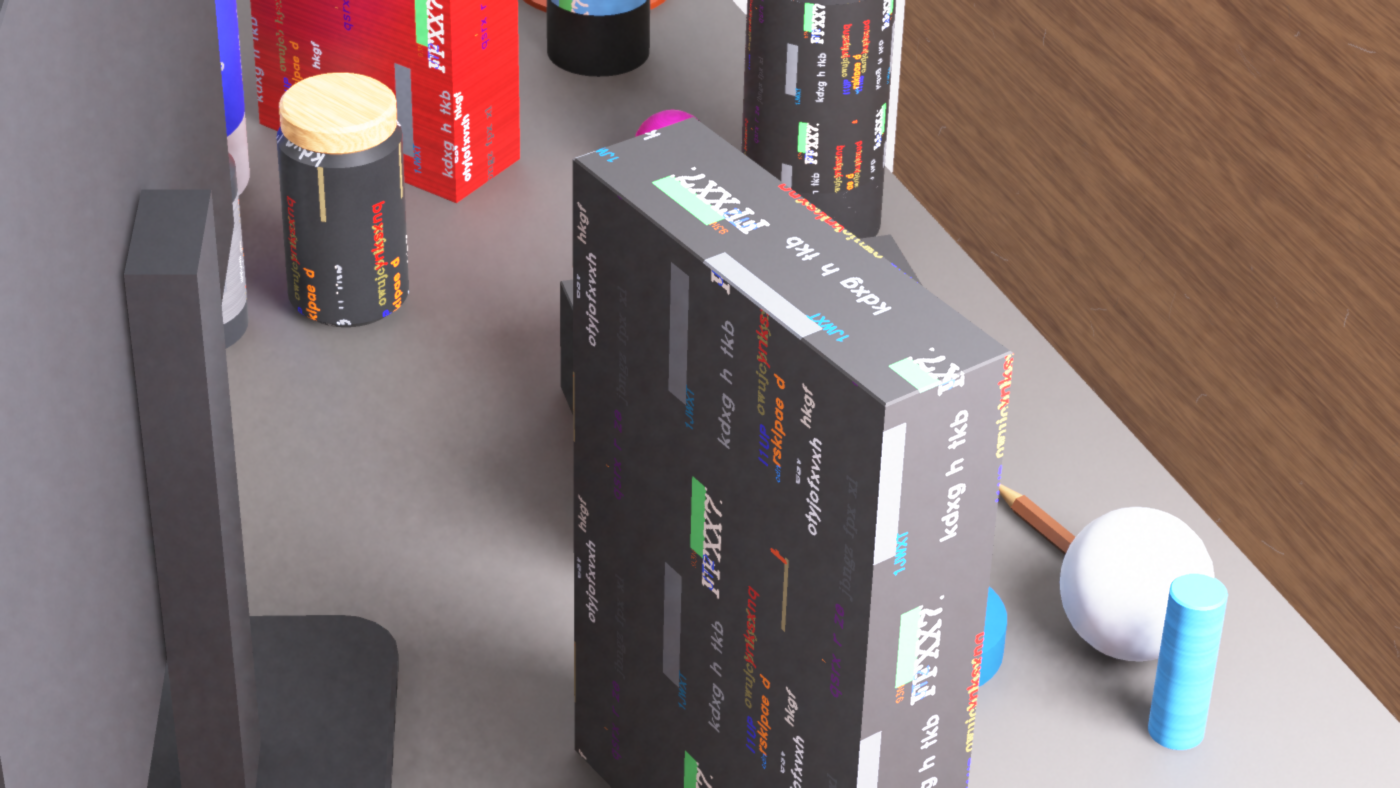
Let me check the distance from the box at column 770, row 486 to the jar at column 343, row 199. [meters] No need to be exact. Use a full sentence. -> A string stretched from the box at column 770, row 486 to the jar at column 343, row 199 would measure 0.5 meters.
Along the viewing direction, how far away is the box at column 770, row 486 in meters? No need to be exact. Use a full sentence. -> The camera sees the box at column 770, row 486 at a depth of 1.0 meters.
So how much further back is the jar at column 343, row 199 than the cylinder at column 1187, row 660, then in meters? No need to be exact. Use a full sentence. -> Relative to the cylinder at column 1187, row 660, the jar at column 343, row 199 is further back by 0.2 meters.
